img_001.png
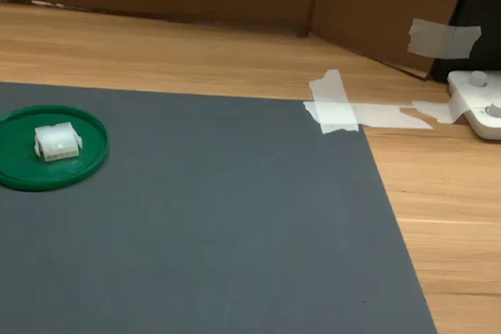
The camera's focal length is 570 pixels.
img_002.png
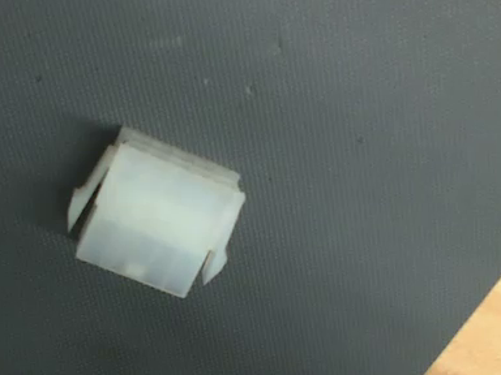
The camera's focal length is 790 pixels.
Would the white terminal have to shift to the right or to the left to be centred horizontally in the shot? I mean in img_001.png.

Right

